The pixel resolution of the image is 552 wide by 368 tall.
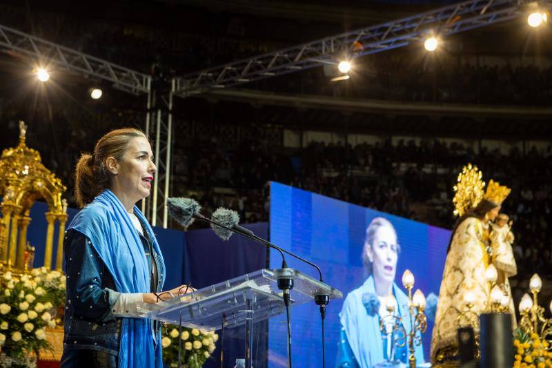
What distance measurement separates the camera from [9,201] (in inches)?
282

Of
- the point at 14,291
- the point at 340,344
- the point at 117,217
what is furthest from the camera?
the point at 340,344

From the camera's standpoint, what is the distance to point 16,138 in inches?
574

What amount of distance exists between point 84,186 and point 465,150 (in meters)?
17.0

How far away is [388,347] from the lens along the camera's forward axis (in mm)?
8633

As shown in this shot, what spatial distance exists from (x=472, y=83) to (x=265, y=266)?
12135 mm

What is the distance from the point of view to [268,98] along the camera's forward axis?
17.5 metres

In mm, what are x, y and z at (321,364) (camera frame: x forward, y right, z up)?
(8070, 490, -1954)

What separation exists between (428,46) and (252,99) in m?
7.64

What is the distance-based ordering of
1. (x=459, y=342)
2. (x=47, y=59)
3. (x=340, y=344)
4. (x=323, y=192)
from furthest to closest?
(x=323, y=192), (x=47, y=59), (x=340, y=344), (x=459, y=342)

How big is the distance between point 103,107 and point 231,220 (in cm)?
1461

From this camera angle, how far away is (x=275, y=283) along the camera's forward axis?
9.08 feet

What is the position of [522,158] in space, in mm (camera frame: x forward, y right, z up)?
(18656, 6188, 640)

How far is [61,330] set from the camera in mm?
6633

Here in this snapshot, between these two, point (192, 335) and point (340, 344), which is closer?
point (192, 335)

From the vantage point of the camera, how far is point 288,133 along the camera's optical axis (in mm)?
19422

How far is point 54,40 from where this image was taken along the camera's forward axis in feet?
54.2

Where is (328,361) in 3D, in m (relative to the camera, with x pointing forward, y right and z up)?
(8.16, 0.58, -1.95)

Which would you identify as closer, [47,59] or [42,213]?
[42,213]

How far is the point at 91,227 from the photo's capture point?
2682 mm

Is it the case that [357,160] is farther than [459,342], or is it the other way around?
[357,160]

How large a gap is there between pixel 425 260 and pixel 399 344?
188cm

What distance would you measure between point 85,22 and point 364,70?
693 centimetres
